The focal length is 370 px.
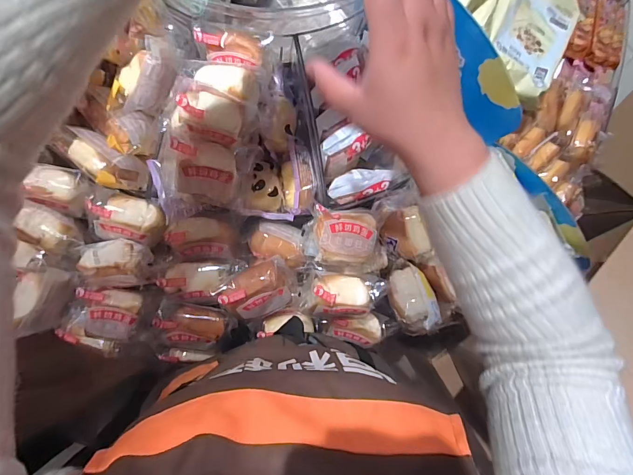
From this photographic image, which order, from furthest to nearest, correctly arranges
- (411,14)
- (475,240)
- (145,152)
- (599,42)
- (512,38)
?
(599,42) > (145,152) > (512,38) > (475,240) > (411,14)

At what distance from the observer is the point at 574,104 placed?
0.60 meters

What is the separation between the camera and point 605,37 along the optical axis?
2.306 ft

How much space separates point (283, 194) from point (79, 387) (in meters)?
0.82

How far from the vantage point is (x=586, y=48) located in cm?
69.0

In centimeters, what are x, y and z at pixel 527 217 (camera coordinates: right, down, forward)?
(16.7, -1.6, 29.3)

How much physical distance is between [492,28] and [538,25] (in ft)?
0.24

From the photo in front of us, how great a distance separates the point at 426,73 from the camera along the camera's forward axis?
25.9 centimetres

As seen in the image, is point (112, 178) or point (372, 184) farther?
point (372, 184)

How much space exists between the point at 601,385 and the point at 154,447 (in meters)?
0.32

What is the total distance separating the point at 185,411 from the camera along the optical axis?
0.849 ft

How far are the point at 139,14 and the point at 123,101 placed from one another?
0.11 meters

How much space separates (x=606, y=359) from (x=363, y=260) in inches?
11.56

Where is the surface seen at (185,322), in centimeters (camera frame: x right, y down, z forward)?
(-18.5, 11.9, 52.1)

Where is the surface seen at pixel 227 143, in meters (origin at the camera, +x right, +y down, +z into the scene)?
(-0.115, -0.120, 0.476)

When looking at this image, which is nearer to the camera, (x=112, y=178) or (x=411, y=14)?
(x=411, y=14)

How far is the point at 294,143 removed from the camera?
0.55 m

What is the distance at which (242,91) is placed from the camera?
472 mm

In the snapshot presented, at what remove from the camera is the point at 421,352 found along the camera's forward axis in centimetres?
106.7

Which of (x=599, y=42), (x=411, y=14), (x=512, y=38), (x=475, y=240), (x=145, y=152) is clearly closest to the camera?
(x=411, y=14)

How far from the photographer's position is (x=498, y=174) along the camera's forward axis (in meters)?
0.28

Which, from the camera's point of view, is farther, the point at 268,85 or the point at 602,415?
the point at 268,85
